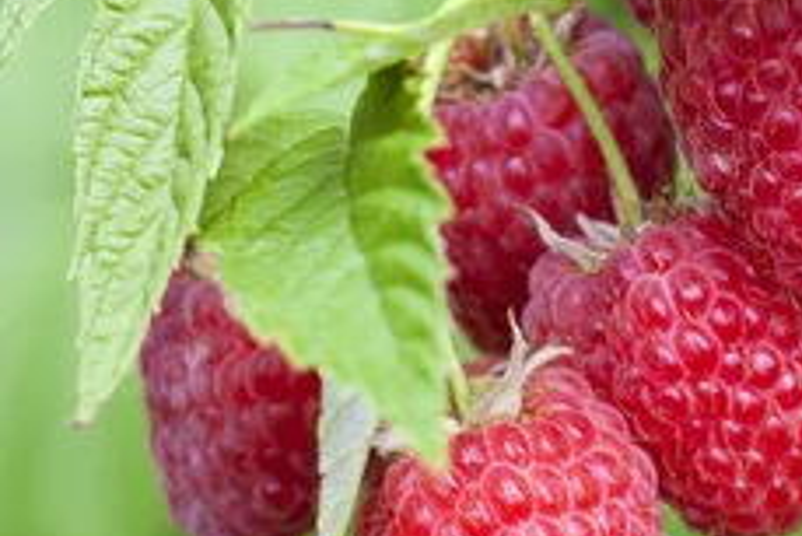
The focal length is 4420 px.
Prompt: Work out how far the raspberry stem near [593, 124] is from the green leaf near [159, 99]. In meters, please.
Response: 0.030 meters

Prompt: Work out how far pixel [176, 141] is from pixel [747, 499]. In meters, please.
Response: 0.050 meters

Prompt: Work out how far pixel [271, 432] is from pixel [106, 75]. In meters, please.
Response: 0.033 meters

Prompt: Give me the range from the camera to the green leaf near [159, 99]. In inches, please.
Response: 11.3 inches

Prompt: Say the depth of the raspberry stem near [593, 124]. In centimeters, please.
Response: 29.9 centimeters

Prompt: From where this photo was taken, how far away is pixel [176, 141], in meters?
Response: 0.286 meters

